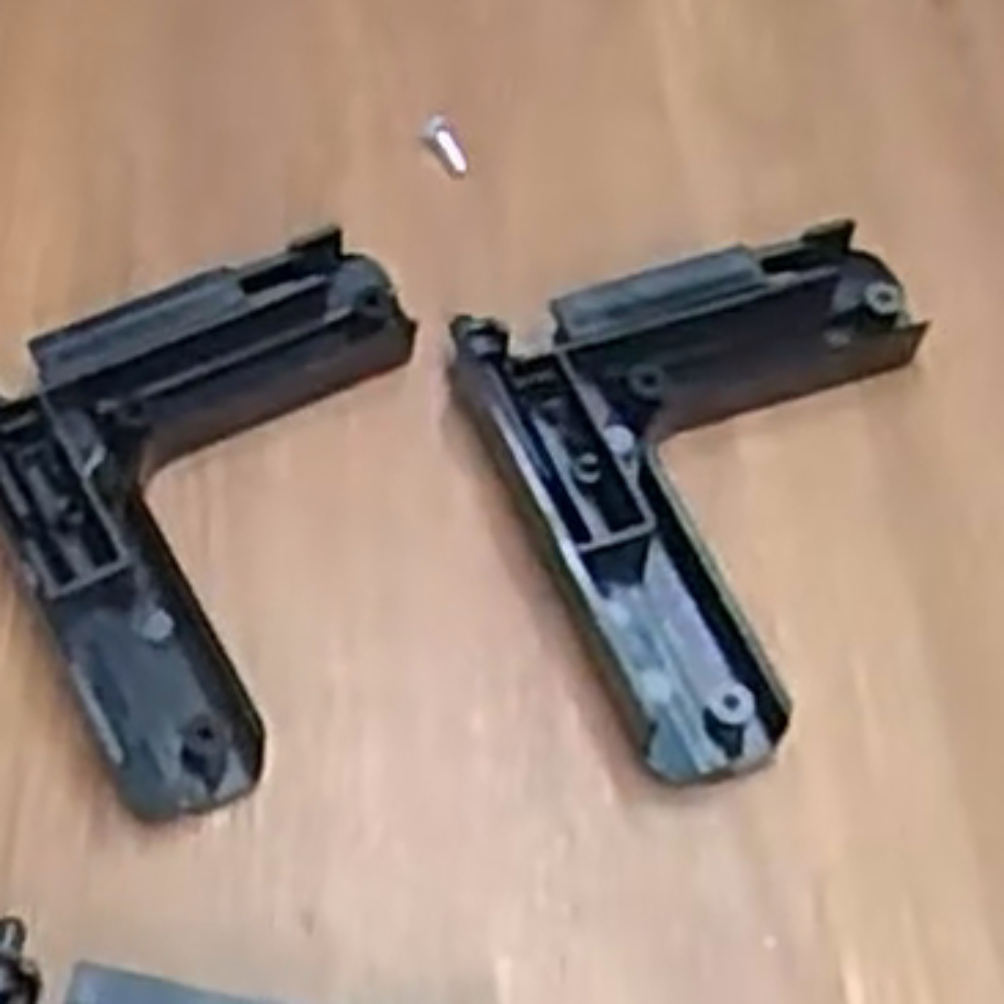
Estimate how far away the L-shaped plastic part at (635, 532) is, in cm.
28.8
